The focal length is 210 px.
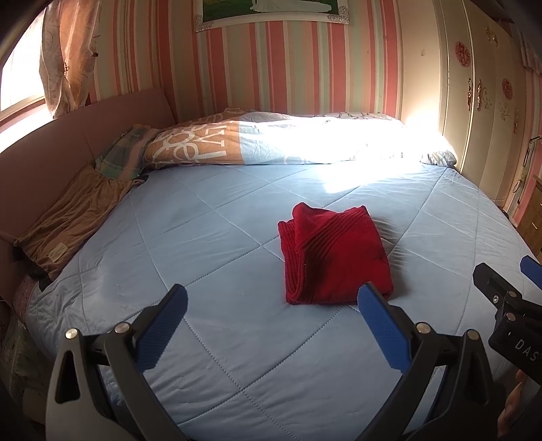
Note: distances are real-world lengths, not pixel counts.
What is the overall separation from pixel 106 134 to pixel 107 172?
0.983 feet

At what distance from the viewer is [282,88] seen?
149.8cm

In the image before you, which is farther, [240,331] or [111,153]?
[111,153]

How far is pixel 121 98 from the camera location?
103.0 cm

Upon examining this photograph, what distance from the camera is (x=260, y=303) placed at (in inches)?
14.52

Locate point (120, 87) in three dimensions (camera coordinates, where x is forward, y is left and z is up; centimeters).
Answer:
(100.6, 114.9, 102.4)

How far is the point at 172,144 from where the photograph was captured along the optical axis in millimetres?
929

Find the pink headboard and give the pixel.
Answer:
(78, 129)

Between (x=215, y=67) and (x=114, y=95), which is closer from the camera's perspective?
(x=114, y=95)

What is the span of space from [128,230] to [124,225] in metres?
0.06

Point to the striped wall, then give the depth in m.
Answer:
[271,68], 1.392 m

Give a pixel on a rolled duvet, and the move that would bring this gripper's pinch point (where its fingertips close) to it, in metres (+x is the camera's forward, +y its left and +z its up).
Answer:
[271,139], offset (0.764, 0.002, 0.414)

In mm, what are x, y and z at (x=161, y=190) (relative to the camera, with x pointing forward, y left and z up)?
(792, 471, 137)

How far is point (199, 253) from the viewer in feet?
1.58

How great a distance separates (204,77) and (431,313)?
2066 millimetres

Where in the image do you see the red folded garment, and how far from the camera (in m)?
(334,254), 0.399 m

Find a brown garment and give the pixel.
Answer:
[68, 217]

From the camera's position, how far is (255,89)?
1.51 m

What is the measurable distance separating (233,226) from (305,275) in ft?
0.92

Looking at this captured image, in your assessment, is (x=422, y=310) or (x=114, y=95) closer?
(x=422, y=310)

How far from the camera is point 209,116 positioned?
1492 millimetres

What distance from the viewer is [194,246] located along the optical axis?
50.2cm

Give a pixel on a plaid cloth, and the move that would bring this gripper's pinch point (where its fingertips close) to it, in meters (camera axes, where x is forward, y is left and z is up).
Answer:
(118, 156), offset (0.810, 0.902, 0.426)
